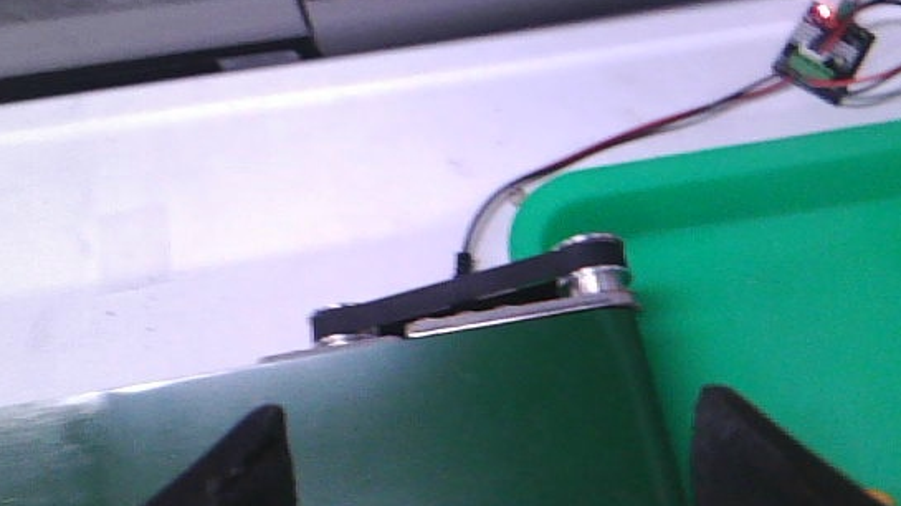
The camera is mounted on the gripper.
Q1. sideways offset the small circuit board at (x=824, y=47) vs gripper
Give it in metres. Positive means right.
A1. +0.164

Q2. fingertips—the bright green tray at (x=820, y=273) distance, in metres?
A2. 0.272

Q3. Up or down, and how much, to bring the fingers in line with the small circuit board at (x=824, y=47) in the wrist camera picture, in metres? Positive means down.
A3. -0.018

Q4. Determine the axial distance between the fingertips and the small circuit board at (x=824, y=47). Give it in metres.
A4. 0.303

